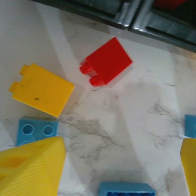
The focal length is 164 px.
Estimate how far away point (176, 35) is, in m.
0.187
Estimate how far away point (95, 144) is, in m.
0.184
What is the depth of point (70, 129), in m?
0.173
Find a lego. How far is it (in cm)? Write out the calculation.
Position in the image: (106, 62)
Opposite edges: (89, 75), (124, 50)
Size in the image = sqrt((124 - 89)**2 + (75 - 50)**2) = 43 px
True size ~ 4.4 cm
Depth = focal length * true size / size in the image = 164 * 4.4 / 43 = 16.8 cm
